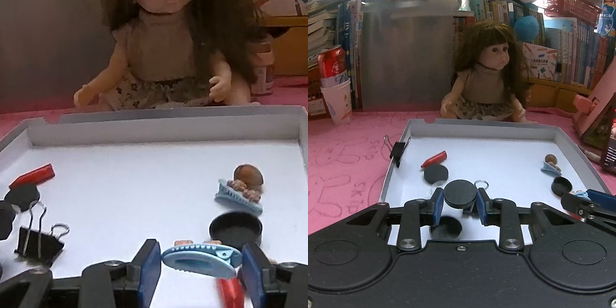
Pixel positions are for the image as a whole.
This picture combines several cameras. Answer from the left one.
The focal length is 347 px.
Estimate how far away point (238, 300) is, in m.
0.173
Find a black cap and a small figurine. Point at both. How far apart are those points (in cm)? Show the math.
Black cap: at (235, 232), depth: about 21.7 cm
Small figurine: at (244, 183), depth: about 25.9 cm
Gap across the image: about 3.1 cm
Depth gap = 25.9 - 21.7 = 4.2 cm
Total distance = sqrt(gap across the image^2 + depth gap^2) = sqrt(3.1^2 + 4.2^2) = 5.2 cm
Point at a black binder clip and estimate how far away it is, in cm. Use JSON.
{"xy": [40, 239], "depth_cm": 21.5}
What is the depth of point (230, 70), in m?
0.380
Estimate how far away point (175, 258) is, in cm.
13.4
